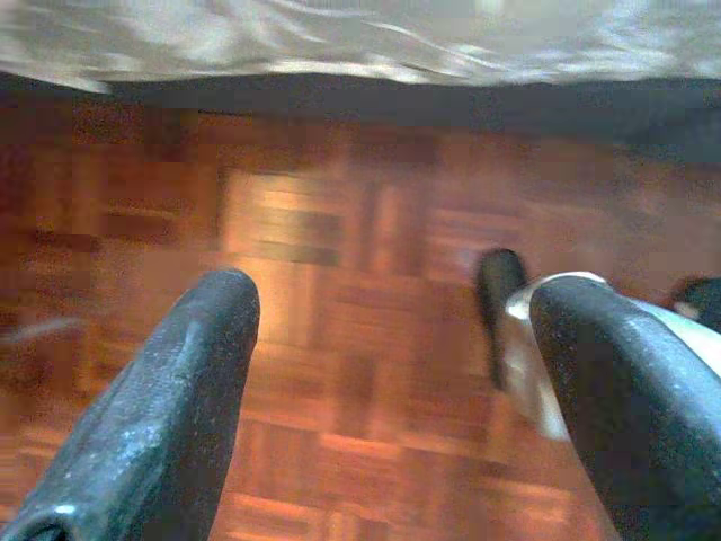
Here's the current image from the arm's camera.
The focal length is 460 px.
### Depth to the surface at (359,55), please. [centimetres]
40.1 centimetres.

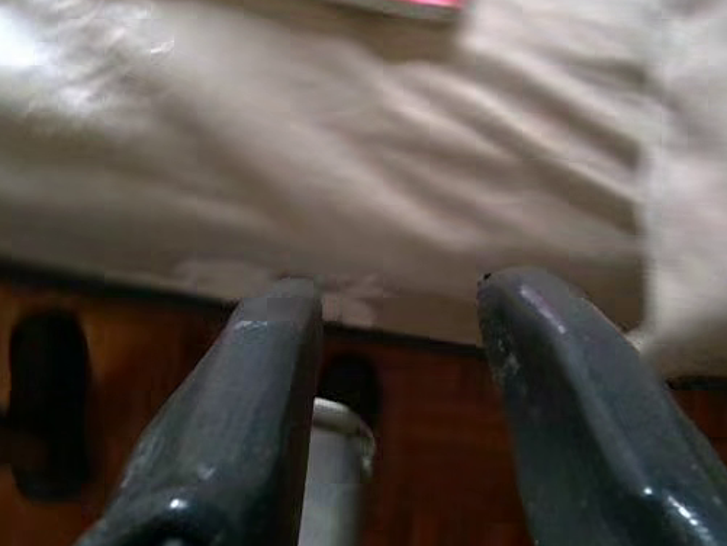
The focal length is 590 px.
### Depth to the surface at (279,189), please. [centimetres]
22.5 centimetres.

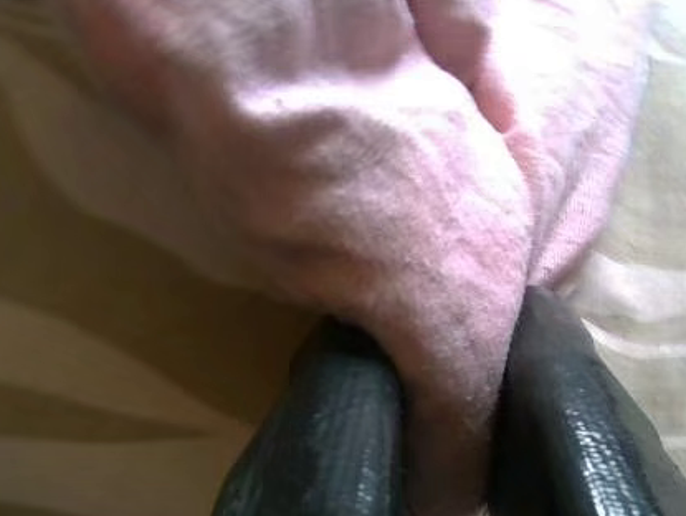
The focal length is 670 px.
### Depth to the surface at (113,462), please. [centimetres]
9.4 centimetres.

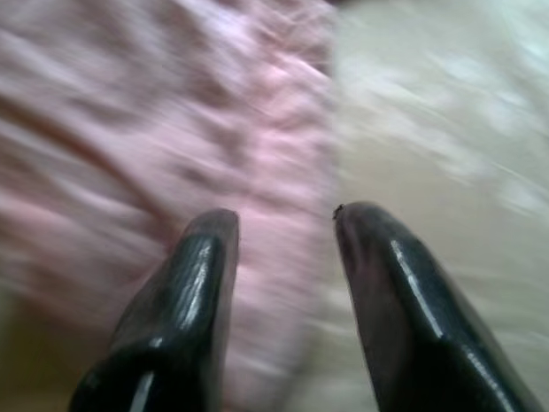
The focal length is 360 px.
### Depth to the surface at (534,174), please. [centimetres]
22.0 centimetres.

